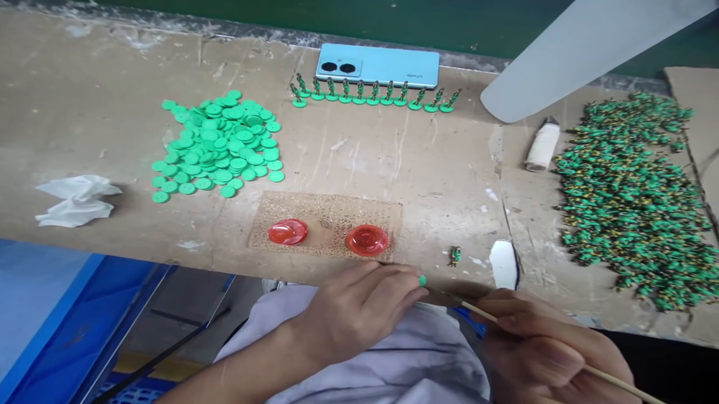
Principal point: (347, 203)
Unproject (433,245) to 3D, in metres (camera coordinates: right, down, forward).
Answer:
(0.096, 0.063, 0.197)

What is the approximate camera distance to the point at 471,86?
0.788 ft

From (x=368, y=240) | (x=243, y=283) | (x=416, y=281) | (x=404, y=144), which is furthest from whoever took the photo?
(x=243, y=283)

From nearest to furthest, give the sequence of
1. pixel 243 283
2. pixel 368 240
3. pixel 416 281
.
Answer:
pixel 416 281, pixel 368 240, pixel 243 283

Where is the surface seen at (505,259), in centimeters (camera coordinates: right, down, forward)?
(17.6, 8.3, 19.7)

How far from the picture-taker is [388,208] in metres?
0.20

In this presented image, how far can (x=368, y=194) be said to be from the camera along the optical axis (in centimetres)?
20.7

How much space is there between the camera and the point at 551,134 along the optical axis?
21.7cm

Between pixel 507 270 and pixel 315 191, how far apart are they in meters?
0.25

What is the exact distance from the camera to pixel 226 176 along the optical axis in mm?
204

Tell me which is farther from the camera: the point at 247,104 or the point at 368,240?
the point at 247,104

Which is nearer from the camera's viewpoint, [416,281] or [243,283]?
[416,281]

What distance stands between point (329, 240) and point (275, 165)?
0.13 m

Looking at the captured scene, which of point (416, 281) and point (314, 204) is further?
point (314, 204)

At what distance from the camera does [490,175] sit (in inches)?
8.50

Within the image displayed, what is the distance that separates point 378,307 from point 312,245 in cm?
9.8

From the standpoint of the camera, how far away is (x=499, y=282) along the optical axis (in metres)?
0.19

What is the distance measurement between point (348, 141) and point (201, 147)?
0.17 m

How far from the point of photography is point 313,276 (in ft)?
0.62

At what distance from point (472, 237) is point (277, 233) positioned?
20.9 cm

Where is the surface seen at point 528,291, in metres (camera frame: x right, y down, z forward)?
(0.193, 0.124, 0.187)

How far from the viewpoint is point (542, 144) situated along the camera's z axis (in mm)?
212

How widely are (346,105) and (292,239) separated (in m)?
0.23
